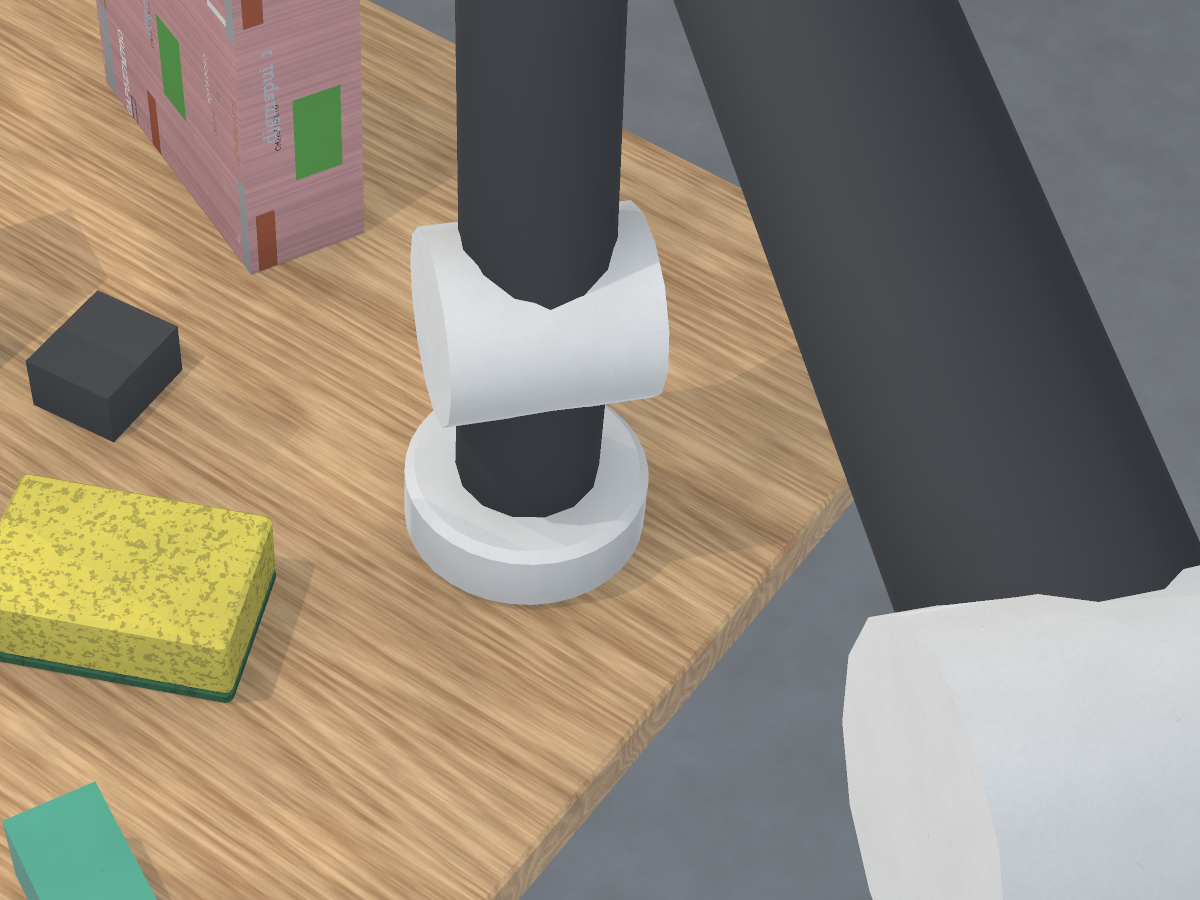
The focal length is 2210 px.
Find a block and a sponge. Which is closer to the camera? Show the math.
Block: pixel (104, 365), depth ≈ 97.0 cm
Sponge: pixel (132, 587), depth ≈ 87.8 cm
Depths: 87.8 < 97.0
Closer to the camera: sponge
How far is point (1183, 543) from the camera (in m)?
0.422
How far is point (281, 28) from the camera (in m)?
0.959
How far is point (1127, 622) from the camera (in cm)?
39.9
